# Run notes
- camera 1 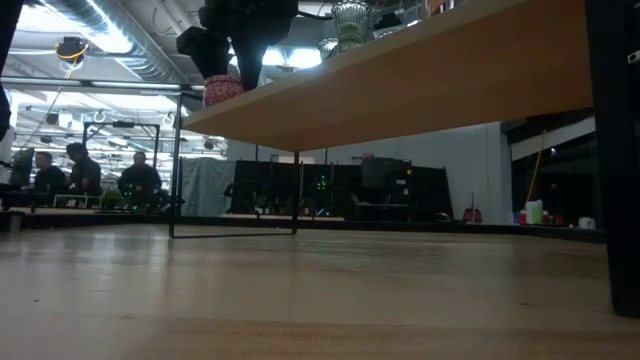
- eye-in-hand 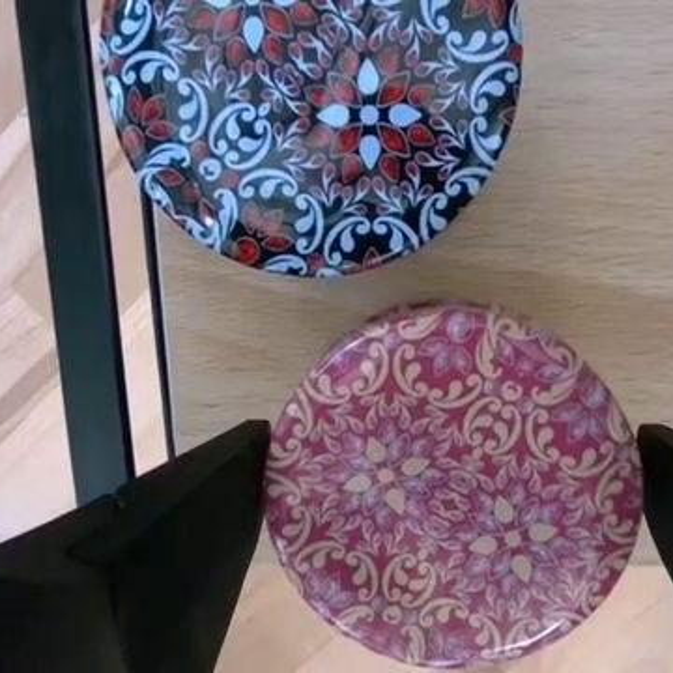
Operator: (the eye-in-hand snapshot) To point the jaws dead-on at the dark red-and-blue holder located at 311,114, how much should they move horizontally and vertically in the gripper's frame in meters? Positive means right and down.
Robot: -0.02, -0.06
